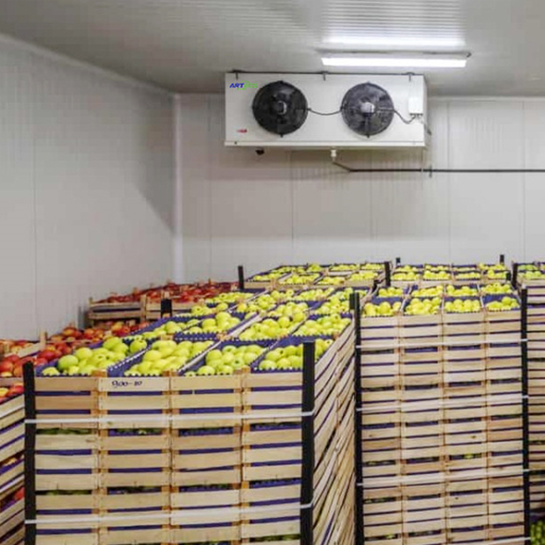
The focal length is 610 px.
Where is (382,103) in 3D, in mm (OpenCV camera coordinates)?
(1066, -1628, 5879)

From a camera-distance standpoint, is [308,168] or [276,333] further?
[308,168]

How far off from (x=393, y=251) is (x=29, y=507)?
6055 mm

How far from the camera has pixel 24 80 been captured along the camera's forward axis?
4.71 meters

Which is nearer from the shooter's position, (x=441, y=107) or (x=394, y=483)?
(x=394, y=483)

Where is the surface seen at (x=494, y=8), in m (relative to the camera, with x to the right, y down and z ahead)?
(1.49, -1.77, 4.08)

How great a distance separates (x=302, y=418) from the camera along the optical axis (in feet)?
6.77

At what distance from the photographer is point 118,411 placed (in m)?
2.03

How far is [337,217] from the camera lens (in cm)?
752

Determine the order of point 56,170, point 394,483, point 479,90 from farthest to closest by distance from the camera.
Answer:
point 479,90, point 56,170, point 394,483

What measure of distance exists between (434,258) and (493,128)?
173cm

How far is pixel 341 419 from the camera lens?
9.41 ft

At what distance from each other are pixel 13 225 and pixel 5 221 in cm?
10

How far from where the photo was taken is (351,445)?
10.6 ft

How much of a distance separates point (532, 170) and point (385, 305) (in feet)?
15.4

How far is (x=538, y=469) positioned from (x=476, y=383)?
173 cm

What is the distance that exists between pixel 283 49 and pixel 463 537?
3.93m

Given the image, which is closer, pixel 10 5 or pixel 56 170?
pixel 10 5

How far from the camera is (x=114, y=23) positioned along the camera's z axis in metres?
4.42

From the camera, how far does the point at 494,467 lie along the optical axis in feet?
12.0

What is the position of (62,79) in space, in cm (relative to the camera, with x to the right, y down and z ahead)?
(-183, -168, 527)

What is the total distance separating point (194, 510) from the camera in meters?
2.03

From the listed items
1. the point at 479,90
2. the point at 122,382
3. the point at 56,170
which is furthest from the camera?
the point at 479,90
